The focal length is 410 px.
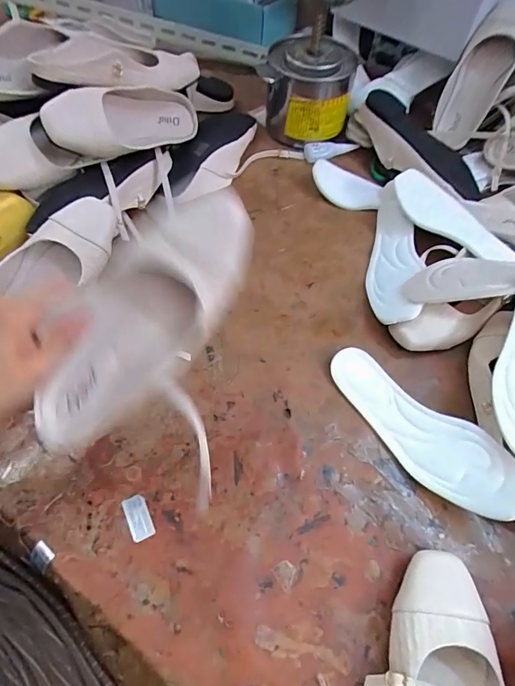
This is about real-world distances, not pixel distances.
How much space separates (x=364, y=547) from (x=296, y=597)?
2.98 inches

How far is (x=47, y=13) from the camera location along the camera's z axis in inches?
31.82

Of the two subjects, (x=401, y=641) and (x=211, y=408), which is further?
(x=211, y=408)

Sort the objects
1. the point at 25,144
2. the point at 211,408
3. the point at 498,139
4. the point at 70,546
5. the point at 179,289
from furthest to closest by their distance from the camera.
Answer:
1. the point at 498,139
2. the point at 25,144
3. the point at 211,408
4. the point at 70,546
5. the point at 179,289

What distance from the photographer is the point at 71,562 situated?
359 mm

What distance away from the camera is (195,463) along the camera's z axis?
41.3 cm

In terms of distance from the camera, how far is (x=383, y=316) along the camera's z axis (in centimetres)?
46.9

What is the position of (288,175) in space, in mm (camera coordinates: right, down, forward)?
(48, -260, 630)

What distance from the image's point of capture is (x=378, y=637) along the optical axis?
0.343 metres

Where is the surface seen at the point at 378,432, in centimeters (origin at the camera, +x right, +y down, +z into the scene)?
(12.9, 9.6, 43.4)

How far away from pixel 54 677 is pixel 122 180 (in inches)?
20.37

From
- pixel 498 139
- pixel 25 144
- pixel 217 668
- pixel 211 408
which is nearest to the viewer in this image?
pixel 217 668

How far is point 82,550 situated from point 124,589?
0.052m

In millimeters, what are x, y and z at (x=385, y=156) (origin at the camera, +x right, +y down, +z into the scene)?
(195, -285, 620)

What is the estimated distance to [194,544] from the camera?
0.374m

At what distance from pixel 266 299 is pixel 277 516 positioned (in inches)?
10.07

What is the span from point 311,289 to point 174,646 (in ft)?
1.308

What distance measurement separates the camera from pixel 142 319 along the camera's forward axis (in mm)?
312

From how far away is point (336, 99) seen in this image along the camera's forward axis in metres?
0.599

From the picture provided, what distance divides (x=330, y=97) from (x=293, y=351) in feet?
1.294

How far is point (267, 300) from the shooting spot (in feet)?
1.691

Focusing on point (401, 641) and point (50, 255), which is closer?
point (401, 641)

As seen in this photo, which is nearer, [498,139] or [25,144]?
[25,144]
